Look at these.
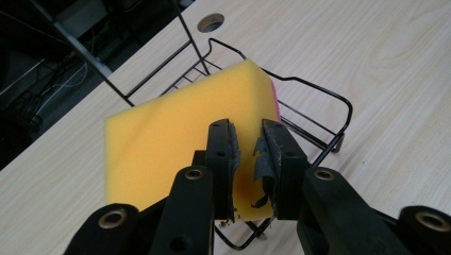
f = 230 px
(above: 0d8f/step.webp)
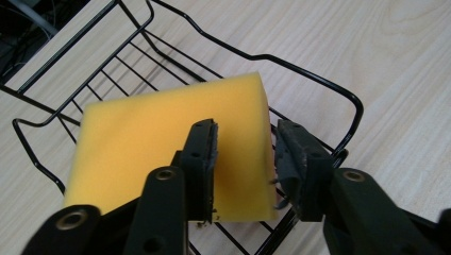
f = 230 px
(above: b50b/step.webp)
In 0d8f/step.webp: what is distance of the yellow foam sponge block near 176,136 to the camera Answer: about 134 millimetres
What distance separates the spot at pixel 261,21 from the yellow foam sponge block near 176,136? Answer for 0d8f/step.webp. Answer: about 287 millimetres
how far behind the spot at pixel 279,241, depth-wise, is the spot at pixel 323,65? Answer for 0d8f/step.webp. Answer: about 77 millimetres
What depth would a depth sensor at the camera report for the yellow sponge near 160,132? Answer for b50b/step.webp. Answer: about 113 millimetres
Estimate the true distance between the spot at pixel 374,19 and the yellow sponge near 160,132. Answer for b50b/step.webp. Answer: about 186 millimetres
